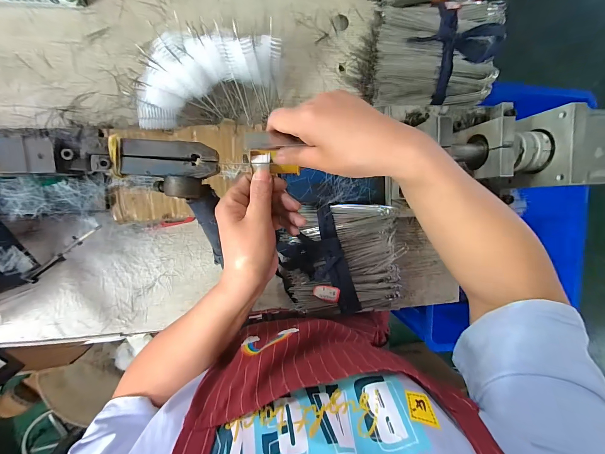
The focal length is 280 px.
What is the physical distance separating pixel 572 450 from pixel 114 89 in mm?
588

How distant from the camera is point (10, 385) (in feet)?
3.27

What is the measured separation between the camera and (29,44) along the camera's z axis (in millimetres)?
372

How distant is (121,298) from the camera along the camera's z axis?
41.1 centimetres

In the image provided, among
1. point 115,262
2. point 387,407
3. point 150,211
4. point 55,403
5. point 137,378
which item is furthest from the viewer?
point 55,403

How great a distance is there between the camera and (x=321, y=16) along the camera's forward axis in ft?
1.38

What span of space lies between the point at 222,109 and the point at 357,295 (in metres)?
0.33

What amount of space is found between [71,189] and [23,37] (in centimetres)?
22.8

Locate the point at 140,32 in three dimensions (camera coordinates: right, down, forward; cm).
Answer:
(-22.2, -26.7, 38.2)

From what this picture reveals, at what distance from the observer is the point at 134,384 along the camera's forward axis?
0.28m

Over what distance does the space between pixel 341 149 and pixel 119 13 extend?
0.39 m

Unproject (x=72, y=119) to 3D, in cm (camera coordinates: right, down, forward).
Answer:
(-31.4, -14.7, 38.1)

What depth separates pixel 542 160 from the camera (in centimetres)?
30.9

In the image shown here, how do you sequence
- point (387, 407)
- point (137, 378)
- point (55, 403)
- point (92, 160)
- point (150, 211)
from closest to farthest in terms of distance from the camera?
1. point (387, 407)
2. point (92, 160)
3. point (137, 378)
4. point (150, 211)
5. point (55, 403)

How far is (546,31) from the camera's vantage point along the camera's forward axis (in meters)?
1.07

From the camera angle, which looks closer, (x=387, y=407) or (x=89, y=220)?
(x=387, y=407)

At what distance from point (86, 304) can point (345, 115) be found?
1.452 ft

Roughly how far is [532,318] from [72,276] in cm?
54.9

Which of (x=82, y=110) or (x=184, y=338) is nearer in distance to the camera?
(x=184, y=338)

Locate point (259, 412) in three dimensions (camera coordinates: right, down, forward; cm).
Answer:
(-3.3, 14.4, 21.7)

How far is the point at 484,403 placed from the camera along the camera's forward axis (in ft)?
0.77

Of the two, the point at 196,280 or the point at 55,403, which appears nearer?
the point at 196,280

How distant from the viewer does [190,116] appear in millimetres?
386
